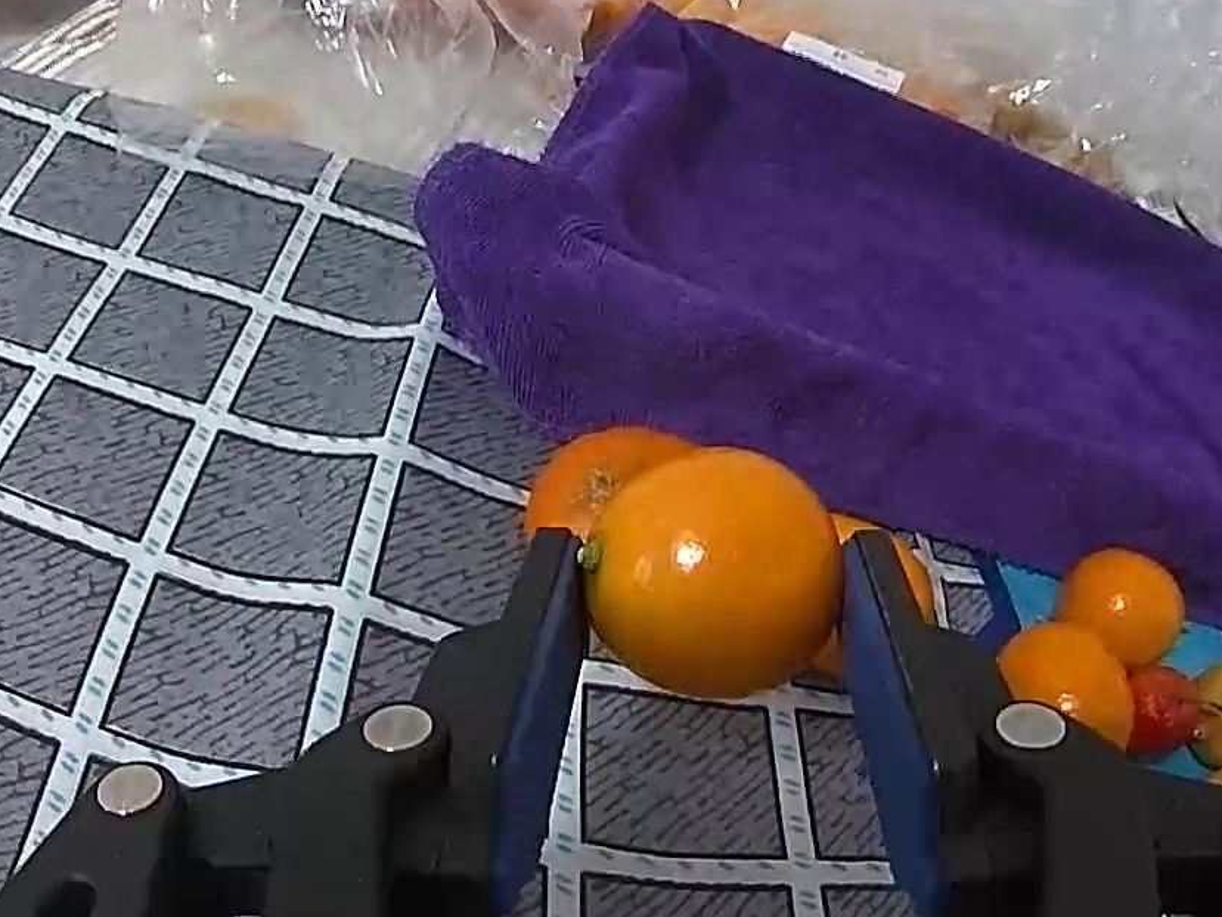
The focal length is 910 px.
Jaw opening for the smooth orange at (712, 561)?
The smooth orange at (712, 561): about 31 mm.
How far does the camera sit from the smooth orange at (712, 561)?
Around 104 mm.
